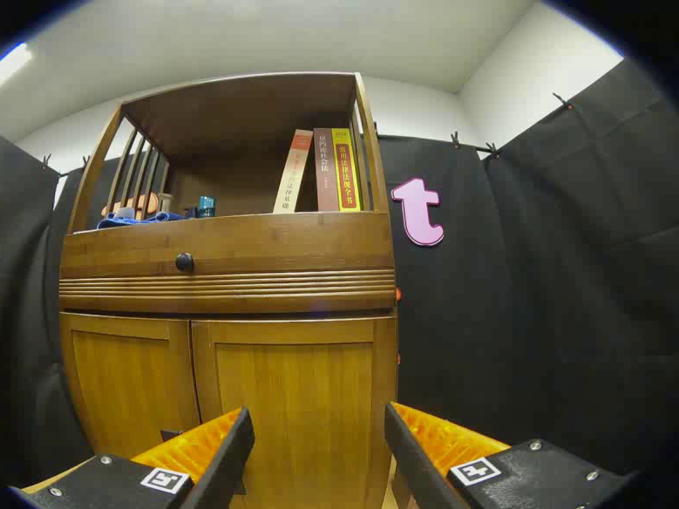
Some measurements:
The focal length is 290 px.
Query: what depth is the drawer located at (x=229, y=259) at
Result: 0.35 meters
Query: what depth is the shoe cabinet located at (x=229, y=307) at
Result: 0.33 meters
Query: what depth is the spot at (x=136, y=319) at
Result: 0.30 meters
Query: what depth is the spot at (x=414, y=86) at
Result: 2.18 meters
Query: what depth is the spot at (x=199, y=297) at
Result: 0.33 meters
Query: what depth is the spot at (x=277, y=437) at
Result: 0.30 meters
